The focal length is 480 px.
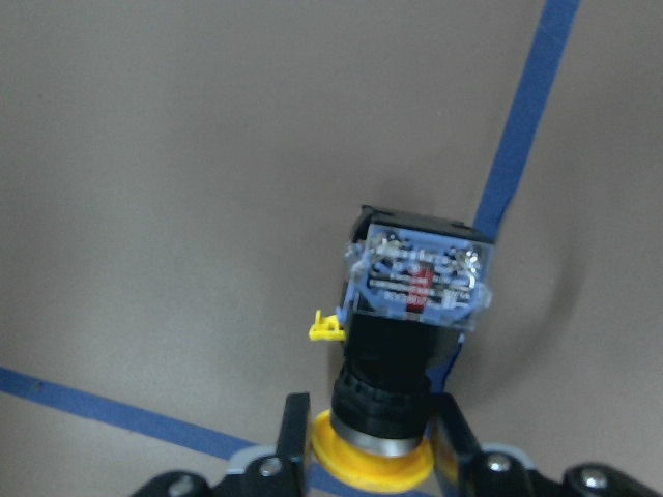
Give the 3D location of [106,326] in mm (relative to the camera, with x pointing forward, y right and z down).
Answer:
(171, -80, 27)

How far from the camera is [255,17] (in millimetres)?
151

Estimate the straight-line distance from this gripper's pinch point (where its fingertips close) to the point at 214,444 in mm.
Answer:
57

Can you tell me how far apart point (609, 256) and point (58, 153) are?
184mm

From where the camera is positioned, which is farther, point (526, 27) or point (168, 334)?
point (168, 334)

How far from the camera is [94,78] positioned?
0.520ft

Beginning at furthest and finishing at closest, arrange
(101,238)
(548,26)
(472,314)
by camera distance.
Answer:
(101,238), (548,26), (472,314)

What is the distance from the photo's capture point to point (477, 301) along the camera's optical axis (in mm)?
123

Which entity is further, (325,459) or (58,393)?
(58,393)

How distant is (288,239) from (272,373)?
4.7 centimetres

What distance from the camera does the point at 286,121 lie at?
15.5 centimetres

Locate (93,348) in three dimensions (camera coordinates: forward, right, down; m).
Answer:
(0.172, -0.086, 0.035)

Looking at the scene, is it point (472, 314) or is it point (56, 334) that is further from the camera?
point (56, 334)

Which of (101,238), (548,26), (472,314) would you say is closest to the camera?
(472,314)

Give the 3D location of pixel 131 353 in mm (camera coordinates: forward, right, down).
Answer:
(171, -72, 37)

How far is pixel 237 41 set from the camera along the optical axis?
153mm

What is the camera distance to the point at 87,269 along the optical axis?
168mm

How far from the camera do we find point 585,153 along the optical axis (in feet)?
0.49

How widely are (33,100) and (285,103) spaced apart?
0.282 ft

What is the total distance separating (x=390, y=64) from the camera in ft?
0.49

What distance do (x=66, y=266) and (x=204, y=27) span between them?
9.4cm

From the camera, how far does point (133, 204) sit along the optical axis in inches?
6.43

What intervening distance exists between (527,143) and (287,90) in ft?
0.25

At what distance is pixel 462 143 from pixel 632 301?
7.4cm

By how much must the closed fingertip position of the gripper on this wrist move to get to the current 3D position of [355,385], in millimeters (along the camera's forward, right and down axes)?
(-31, -6, -21)

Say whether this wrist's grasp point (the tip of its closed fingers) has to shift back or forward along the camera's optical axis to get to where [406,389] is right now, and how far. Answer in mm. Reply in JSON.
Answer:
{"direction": "back", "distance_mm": 33}

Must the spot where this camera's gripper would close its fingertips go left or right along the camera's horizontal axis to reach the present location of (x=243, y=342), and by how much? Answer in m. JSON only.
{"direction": "left", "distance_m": 0.043}
